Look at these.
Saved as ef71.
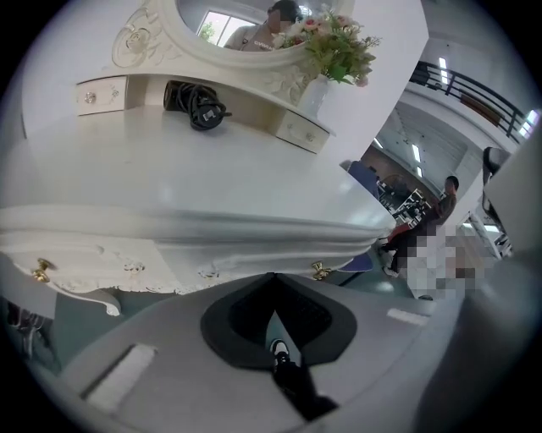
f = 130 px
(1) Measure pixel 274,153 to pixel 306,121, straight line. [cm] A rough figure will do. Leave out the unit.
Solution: 19
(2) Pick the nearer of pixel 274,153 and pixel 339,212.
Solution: pixel 339,212
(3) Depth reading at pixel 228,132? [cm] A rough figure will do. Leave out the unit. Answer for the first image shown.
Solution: 19
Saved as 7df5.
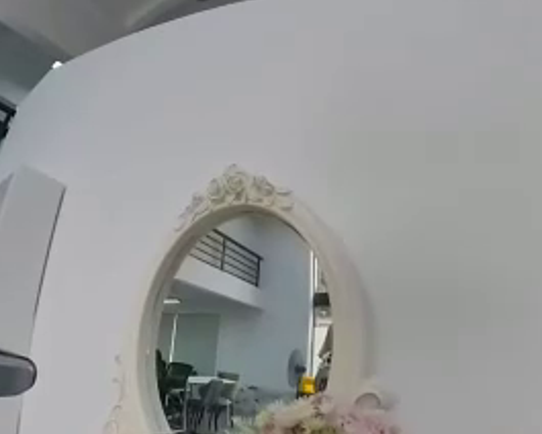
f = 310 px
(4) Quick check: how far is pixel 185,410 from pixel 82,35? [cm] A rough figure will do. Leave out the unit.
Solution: 517
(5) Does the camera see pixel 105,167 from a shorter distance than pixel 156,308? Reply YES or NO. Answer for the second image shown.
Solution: NO
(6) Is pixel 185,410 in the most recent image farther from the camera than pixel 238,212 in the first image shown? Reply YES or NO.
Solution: YES
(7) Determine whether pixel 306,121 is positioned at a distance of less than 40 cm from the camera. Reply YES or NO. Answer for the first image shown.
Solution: YES
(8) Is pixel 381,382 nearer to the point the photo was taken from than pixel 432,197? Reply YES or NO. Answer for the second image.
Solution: YES
